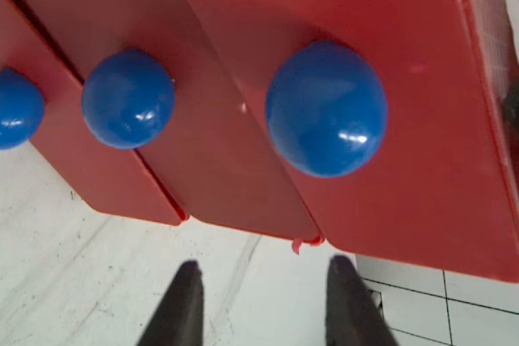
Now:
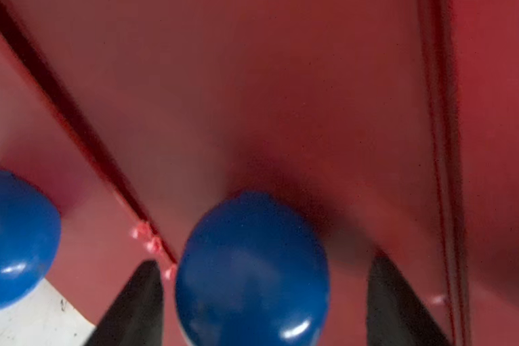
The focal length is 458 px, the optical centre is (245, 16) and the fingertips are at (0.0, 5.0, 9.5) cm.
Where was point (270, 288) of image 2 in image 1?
[129, 92]
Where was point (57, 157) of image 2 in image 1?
[37, 55]
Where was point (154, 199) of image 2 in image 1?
[86, 69]
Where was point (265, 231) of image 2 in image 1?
[126, 63]
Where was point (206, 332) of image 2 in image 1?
[95, 118]
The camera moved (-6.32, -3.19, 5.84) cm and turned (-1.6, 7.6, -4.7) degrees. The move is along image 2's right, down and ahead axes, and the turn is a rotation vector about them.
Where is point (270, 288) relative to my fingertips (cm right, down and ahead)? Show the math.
In image 1: (129, 92)
Lens distortion: small
With the camera's turn undone = (129, 92) rotated by (1.6, -7.6, 4.7) degrees = (57, 69)
Shift in y = 69 - 288 = -219 px
Pixels from centre = 69 - 16 = 53 px
Depth = (focal length · move down - pixels from centre · move ahead) / shift = (458 · (-3.19) - 53 · 5.84) / (-219) = (-1461.02 - 309.52) / (-219) = -1770.54 / (-219) = 8.1 cm
Right of the camera ≈ 0.4 cm
Down from the camera ≈ 4.5 cm
Offset = (right, down, depth) - fingertips = (0.4, 4.5, 8.1) - (0.0, 5.0, 9.5) = (0.4, -0.5, -1.4) cm
Between the fingers? maybe
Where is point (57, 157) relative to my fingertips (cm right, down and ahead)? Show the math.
In image 1: (37, 55)
Lens distortion: small
With the camera's turn undone = (37, 55) rotated by (1.6, -7.6, 4.7) degrees = (-43, 24)
Shift in y = 24 - 157 = -133 px
Pixels from centre = 24 - 16 = 8 px
Depth = (focal length · move down - pixels from centre · move ahead) / shift = (458 · (-3.19) - 8 · 5.84) / (-133) = (-1461.02 - 46.72) / (-133) = -1507.74 / (-133) = 11.3 cm
Right of the camera ≈ -4.7 cm
Down from the camera ≈ 3.3 cm
Offset = (right, down, depth) - fingertips = (-4.7, 3.3, 11.3) - (0.0, 5.0, 9.5) = (-4.7, -1.7, 1.8) cm
Between the fingers? no
